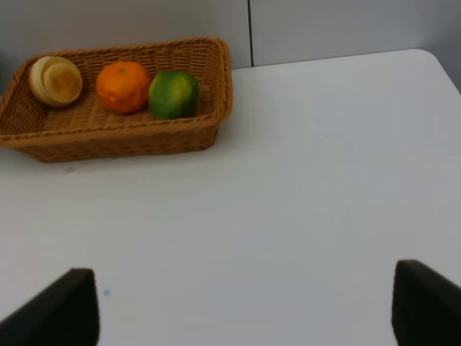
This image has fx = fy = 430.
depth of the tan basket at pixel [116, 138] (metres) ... 0.502
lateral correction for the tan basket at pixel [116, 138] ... left
